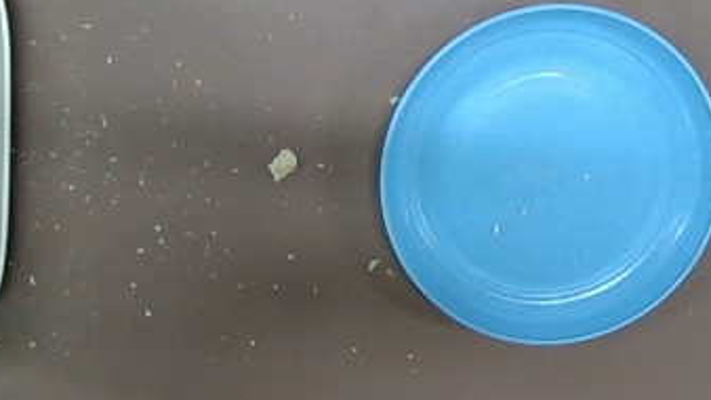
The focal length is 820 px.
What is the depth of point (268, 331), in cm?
49.8
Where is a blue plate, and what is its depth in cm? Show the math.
Pixel: (554, 175)
Endpoints: (553, 5), (553, 344)
Size in pixels = 344 - 5 = 339 px
Actual size ≈ 20.0 cm
Distance = focal length × actual size / size in pixels = 820 × 20.0 / 339 = 48.4 cm
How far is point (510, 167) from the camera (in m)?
0.477
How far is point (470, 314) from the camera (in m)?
0.485
